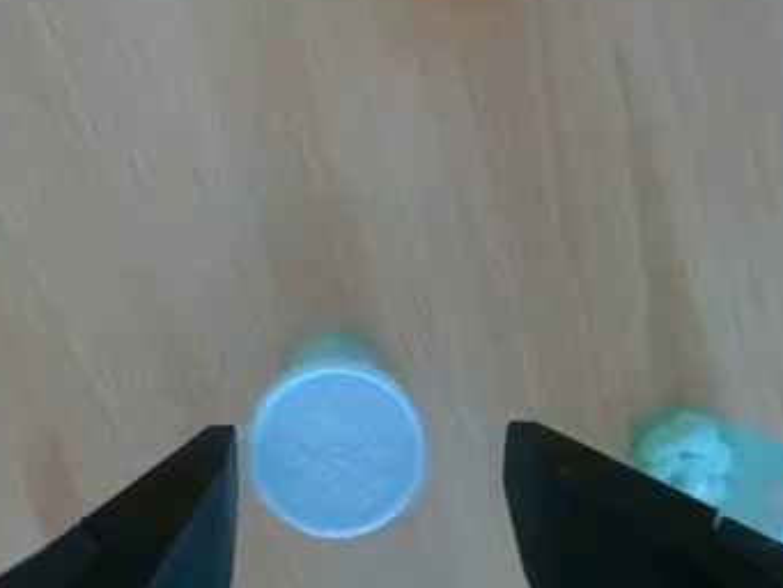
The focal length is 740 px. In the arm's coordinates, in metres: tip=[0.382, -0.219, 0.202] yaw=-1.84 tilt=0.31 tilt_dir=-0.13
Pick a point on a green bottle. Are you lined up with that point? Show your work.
Green bottle: at (338, 446)
Where the gripper would land: (367, 460)
Offset right in the picture ≈ -0.004 m
Offset up in the picture ≈ 0.002 m
Picture right, in the arm's axes = (cos(yaw), sin(yaw)) = (cos(-1.84), sin(-1.84)) = (-0.266, -0.964)
Picture up, in the arm's axes = (-sin(yaw), cos(yaw)) = (0.964, -0.266)
Move = offset right × picture right + offset up × picture up = -0.004 × (-0.266, -0.964) + 0.002 × (0.964, -0.266) = (0.003, 0.003) m
Goal = tip + move = (0.382, -0.219) + (0.003, 0.003) = (0.385, -0.216) m
Distance to move = √(0.003² + 0.003²) = 0.004 m
Lined up (within 0.02 m)? 0.004 < 0.02, so yes
